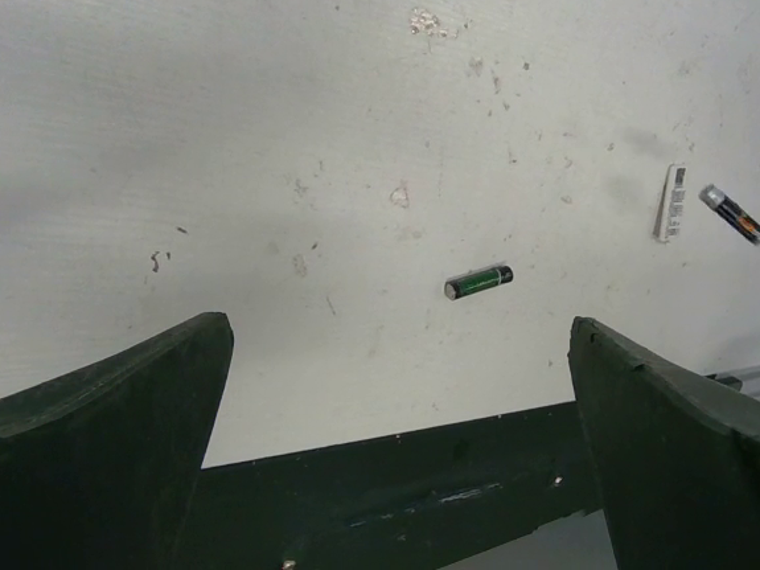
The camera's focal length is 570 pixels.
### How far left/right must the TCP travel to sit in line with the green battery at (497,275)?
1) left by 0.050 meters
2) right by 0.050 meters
2)

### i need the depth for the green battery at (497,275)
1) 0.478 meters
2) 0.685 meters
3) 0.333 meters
3)

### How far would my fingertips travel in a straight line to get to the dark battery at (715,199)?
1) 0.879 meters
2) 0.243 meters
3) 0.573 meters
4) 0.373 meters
4)

